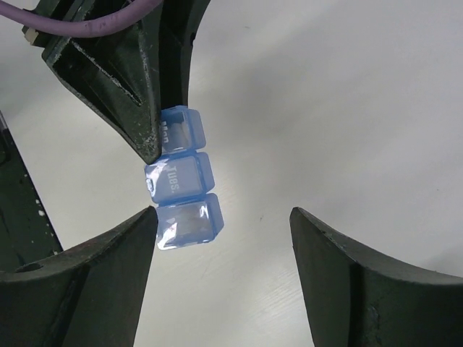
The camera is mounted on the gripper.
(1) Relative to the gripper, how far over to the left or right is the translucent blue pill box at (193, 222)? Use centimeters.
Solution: 2.0 centimeters left
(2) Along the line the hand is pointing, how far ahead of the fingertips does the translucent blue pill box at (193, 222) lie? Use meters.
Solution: 0.011 meters
